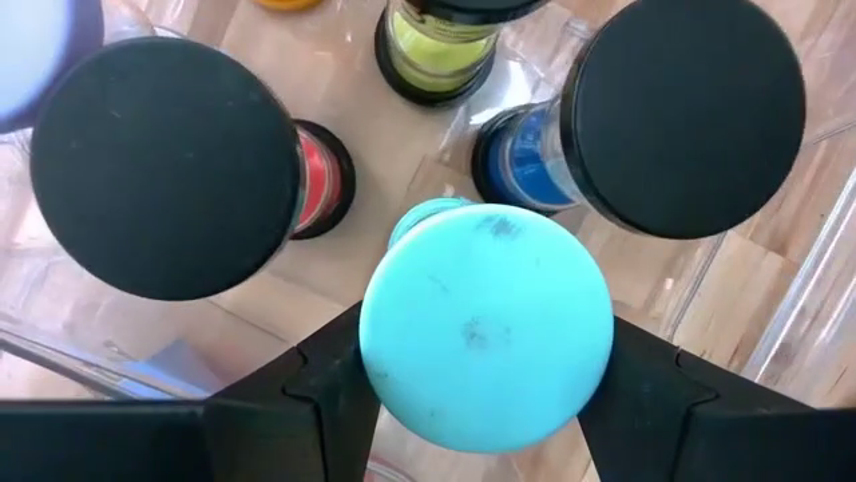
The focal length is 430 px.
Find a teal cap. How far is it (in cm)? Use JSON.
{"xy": [487, 326], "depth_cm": 7.6}
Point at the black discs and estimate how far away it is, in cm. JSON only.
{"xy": [163, 166], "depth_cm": 7.6}
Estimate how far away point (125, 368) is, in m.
0.181
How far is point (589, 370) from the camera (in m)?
0.077
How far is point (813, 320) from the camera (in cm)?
19.9
